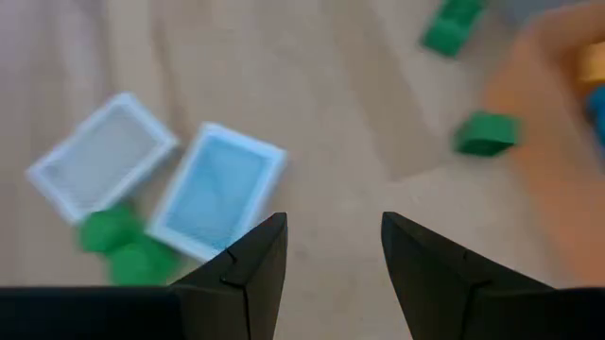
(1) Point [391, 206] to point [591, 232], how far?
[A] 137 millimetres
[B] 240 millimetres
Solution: [A] 137 millimetres
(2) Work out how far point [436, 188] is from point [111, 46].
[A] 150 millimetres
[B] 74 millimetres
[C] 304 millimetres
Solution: [C] 304 millimetres
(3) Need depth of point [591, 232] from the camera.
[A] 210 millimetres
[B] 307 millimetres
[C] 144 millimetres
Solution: [A] 210 millimetres
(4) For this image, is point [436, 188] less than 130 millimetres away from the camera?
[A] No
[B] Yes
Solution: [A] No
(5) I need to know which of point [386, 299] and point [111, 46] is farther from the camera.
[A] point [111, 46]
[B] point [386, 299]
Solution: [A] point [111, 46]
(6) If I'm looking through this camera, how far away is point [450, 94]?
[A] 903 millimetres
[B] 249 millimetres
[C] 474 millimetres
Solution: [B] 249 millimetres
